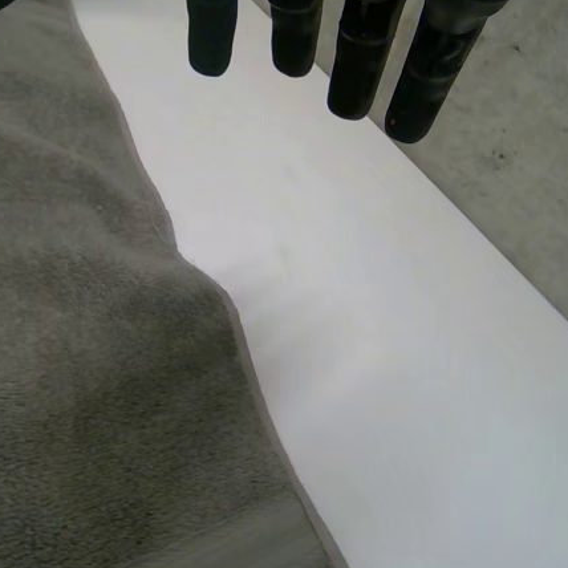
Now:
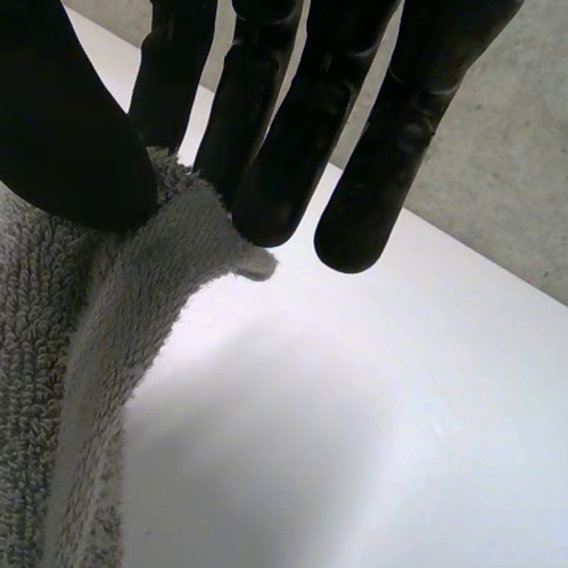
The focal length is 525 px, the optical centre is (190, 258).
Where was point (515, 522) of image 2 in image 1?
[470, 544]
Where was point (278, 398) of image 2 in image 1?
[294, 396]
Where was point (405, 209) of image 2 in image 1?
[460, 211]
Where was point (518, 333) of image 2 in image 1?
[531, 366]
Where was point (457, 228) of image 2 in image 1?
[506, 243]
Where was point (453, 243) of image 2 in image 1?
[497, 258]
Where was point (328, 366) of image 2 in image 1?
[345, 373]
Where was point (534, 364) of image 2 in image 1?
[536, 400]
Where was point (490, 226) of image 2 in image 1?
[539, 249]
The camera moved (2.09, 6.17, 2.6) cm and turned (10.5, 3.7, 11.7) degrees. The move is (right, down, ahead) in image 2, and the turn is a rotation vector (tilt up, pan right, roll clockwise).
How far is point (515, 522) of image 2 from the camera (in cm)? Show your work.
Match in image 1: (470, 544)
Lens distortion: small
Without the rotation = (470, 544) rotated by (-10.5, -3.7, -11.7) degrees = (522, 601)
Disparity in y = 601 - 522 = 79 px
Pixels from centre = 601 - 258 = 343 px
Depth = (focal length * move down - pixels from centre * move ahead) / disparity = (525 * 6.17 - 343 * 2.6) / 79 = (3239.25 - 891.8) / 79 = 2347.45 / 79 = 29.7 cm
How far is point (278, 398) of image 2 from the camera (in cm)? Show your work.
Match in image 1: (294, 396)
Lens distortion: small
Without the rotation = (294, 396) rotated by (-10.5, -3.7, -11.7) degrees = (302, 480)
Disparity in y = 480 - 398 = 82 px
Pixels from centre = 480 - 258 = 222 px
Depth = (focal length * move down - pixels from centre * move ahead) / disparity = (525 * 6.17 - 222 * 2.6) / 82 = (3239.25 - 577.2) / 82 = 2662.05 / 82 = 32.5 cm
